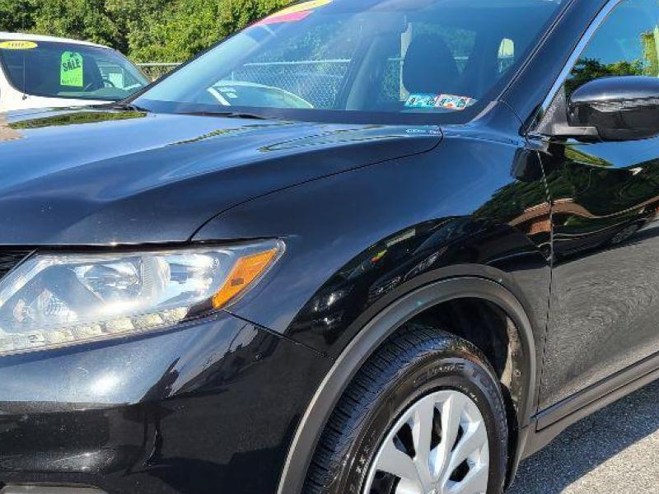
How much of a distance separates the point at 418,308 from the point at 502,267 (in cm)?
33

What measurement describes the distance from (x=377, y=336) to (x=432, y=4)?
63.0 inches

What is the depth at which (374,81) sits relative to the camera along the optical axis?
2.94 metres

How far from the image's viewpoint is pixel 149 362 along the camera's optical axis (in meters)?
1.71

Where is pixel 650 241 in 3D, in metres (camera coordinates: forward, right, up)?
(2.94, 1.00, 0.01)

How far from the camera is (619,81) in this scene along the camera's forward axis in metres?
2.55

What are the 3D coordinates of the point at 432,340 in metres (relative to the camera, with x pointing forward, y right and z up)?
(2.19, 0.24, -0.22)

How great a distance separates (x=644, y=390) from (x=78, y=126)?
296 centimetres

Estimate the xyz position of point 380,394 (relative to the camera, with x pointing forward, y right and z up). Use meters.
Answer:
(2.02, 0.11, -0.32)

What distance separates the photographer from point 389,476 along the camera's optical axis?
214 cm

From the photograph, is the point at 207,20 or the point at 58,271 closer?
the point at 58,271

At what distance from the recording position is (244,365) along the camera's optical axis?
5.82ft

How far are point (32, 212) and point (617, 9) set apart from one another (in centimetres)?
204

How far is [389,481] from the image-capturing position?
2.15m

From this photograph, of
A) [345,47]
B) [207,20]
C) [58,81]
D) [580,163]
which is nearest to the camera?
[580,163]

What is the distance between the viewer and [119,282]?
1.78 metres

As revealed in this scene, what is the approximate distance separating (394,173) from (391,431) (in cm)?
59

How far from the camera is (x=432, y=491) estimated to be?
2.21m

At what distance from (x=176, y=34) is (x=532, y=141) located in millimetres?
41384

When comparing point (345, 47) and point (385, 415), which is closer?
point (385, 415)

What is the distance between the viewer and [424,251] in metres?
2.12

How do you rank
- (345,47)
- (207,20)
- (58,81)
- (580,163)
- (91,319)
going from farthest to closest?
(207,20) > (58,81) > (345,47) > (580,163) > (91,319)

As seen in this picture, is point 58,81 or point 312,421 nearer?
point 312,421
